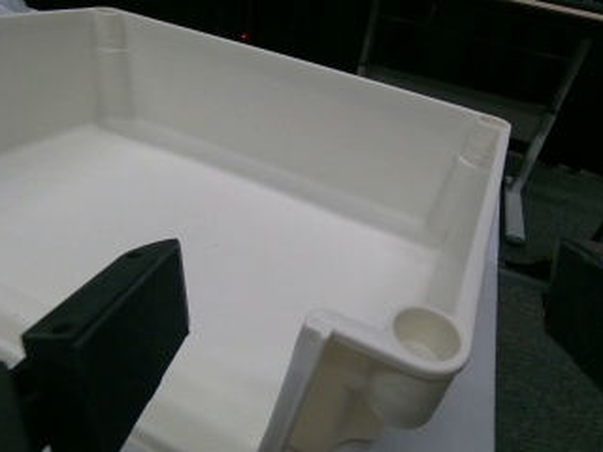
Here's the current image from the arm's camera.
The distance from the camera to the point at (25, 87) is 27.5 cm.
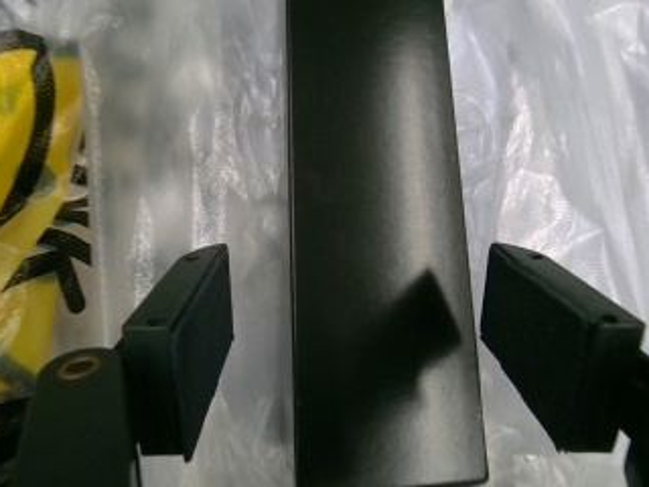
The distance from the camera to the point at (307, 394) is 8.5 cm.
